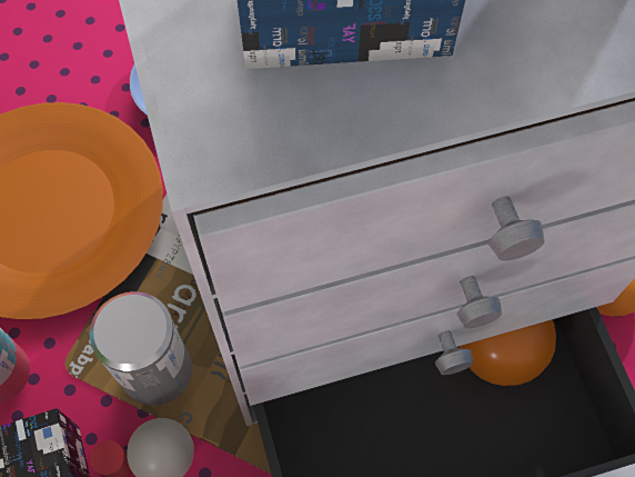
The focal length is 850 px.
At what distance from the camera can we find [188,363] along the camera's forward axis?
2.477 ft

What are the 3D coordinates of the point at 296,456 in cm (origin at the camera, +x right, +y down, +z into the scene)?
(-1.8, 19.0, 74.0)

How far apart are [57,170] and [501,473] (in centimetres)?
52.1

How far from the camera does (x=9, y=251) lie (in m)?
0.827

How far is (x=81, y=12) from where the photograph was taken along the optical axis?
37.64 inches

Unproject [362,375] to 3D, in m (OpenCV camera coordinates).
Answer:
(0.041, 0.124, 0.770)

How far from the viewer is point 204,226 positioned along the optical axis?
1.229ft

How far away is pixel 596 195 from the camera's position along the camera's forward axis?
46.5cm

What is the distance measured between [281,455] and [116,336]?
18.5 centimetres

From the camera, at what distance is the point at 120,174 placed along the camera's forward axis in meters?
0.858

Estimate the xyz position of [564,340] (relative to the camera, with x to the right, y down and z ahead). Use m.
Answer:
(0.228, 0.094, 0.784)

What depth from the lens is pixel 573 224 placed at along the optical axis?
1.626 ft

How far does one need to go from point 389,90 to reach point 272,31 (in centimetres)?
6.1

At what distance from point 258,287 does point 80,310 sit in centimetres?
41.6

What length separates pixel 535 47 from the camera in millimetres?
405

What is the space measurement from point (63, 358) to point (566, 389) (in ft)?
1.517

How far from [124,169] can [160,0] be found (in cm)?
45.9

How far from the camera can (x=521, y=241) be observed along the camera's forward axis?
0.412m
